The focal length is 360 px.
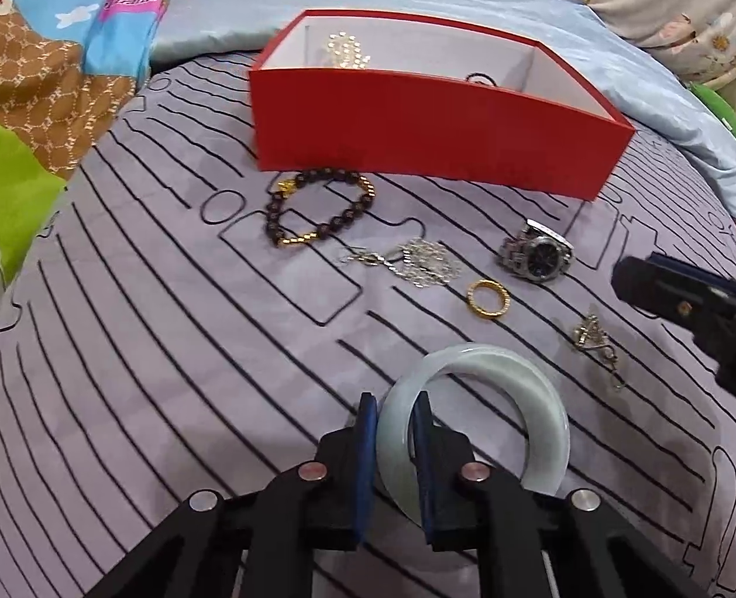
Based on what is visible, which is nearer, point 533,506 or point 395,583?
point 533,506

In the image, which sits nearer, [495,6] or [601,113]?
[601,113]

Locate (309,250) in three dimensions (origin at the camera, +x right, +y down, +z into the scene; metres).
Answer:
(-0.028, -0.024, 0.172)

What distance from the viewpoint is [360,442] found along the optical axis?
91mm

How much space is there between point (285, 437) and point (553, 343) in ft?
0.414

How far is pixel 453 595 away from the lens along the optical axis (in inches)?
3.71

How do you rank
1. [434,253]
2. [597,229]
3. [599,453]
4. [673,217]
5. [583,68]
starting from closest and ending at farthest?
[599,453]
[434,253]
[597,229]
[673,217]
[583,68]

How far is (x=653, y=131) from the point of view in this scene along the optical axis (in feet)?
1.119

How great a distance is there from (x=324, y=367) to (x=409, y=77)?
141 millimetres

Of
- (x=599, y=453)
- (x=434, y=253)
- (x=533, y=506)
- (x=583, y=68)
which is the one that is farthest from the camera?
(x=583, y=68)

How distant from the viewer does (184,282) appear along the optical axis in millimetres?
155

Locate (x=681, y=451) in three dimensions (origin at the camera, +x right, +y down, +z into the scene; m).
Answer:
(0.163, 0.080, 0.122)

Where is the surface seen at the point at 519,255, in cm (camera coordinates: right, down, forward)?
(7.5, -2.2, 16.7)

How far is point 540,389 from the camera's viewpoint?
0.418 feet

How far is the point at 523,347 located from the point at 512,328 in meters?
0.010

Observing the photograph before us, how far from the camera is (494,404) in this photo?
13.7 cm

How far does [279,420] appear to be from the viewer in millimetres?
128

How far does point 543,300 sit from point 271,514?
0.157 meters

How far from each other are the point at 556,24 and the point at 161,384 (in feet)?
2.899

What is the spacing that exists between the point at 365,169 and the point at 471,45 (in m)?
0.207

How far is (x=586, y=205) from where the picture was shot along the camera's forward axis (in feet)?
0.689

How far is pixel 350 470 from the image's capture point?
8.0cm

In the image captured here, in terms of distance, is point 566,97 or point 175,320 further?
point 566,97
